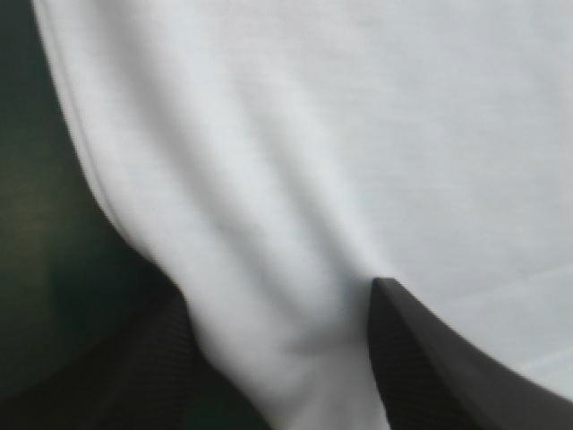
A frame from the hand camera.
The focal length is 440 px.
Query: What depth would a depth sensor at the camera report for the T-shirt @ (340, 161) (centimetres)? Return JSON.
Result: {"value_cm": 12.3}
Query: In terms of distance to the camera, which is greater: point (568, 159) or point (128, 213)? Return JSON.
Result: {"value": "point (568, 159)"}
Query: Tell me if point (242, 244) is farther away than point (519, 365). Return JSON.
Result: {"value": false}
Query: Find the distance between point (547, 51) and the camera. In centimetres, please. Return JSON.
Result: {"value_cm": 12.7}
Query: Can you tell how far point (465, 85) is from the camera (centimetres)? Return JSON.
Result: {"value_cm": 12.5}
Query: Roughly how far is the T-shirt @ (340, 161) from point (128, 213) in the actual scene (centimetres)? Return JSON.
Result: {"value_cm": 5.8}
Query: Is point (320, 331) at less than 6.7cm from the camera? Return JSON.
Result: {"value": false}
